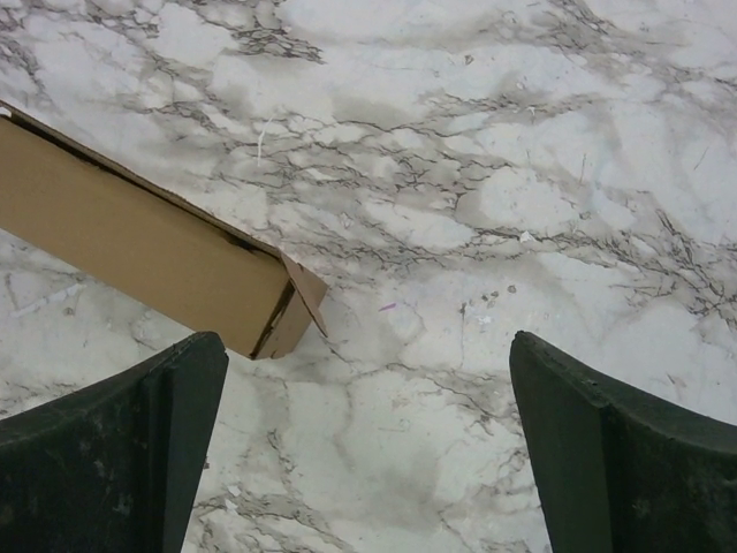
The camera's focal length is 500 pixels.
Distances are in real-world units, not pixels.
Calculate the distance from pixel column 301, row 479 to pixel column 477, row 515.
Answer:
Approximately 115 mm.
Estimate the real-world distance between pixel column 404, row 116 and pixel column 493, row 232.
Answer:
Approximately 101 mm.
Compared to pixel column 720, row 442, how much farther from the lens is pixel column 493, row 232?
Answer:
Approximately 272 mm.
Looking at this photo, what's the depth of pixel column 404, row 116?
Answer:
Approximately 349 mm.
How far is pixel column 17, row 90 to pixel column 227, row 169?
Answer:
Approximately 164 mm.
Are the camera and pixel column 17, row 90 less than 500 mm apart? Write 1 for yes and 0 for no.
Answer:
1
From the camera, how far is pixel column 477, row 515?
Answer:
Approximately 315 mm.
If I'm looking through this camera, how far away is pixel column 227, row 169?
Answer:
Approximately 349 mm.
